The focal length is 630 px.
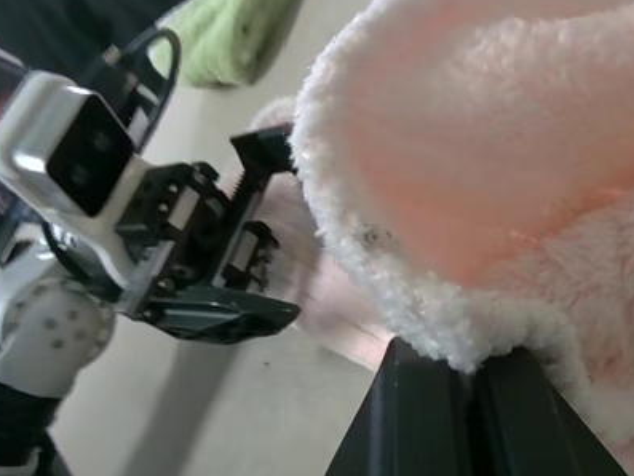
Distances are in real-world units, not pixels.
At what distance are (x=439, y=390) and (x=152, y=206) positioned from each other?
0.728ft

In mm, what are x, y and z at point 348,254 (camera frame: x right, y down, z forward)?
(4, 2, 76)

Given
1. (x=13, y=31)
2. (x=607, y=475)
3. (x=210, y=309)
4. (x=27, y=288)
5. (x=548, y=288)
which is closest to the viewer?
(x=607, y=475)

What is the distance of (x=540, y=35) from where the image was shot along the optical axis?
102 mm

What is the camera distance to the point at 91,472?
393 millimetres

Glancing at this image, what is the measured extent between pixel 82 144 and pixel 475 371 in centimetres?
22.5

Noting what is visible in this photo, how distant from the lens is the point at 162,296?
0.840 ft

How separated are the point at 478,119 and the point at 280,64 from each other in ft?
1.22

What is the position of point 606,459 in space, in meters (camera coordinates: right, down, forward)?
(0.030, 0.023, 0.062)

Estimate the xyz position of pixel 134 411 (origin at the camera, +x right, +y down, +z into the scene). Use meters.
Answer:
(-0.108, 0.105, 0.385)

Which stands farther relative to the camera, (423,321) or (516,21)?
(516,21)

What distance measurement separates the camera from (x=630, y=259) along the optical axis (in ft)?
0.32

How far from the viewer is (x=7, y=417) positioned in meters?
0.32

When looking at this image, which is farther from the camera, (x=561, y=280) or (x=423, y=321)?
(x=561, y=280)

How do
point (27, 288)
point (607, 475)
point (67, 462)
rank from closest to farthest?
point (607, 475)
point (27, 288)
point (67, 462)

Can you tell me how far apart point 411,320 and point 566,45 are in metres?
0.06

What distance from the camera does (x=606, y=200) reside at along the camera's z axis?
0.332ft

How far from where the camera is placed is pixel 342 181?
80mm

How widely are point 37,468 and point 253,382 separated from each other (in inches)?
5.48

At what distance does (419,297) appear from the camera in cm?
7.1

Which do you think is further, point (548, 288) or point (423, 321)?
point (548, 288)

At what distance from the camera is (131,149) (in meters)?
0.28

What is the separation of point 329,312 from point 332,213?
0.663ft
